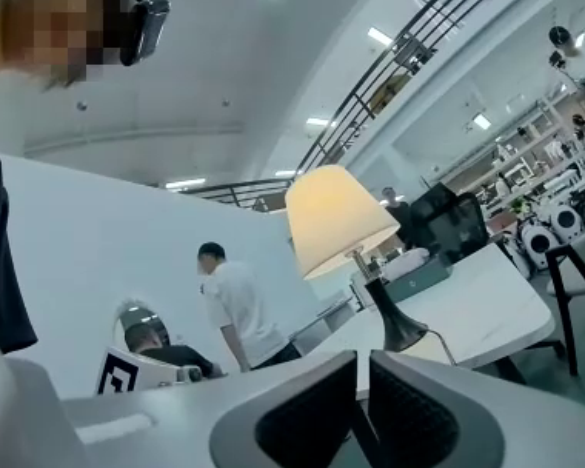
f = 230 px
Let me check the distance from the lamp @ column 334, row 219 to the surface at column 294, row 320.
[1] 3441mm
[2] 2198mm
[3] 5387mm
2
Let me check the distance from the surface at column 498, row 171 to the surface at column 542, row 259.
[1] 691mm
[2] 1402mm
2
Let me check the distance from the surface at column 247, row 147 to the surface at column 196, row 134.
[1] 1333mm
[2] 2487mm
1
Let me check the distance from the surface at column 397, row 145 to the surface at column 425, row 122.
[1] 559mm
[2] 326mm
1
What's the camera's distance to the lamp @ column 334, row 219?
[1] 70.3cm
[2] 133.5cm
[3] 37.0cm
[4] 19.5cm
3
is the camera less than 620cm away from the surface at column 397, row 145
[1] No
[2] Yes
2
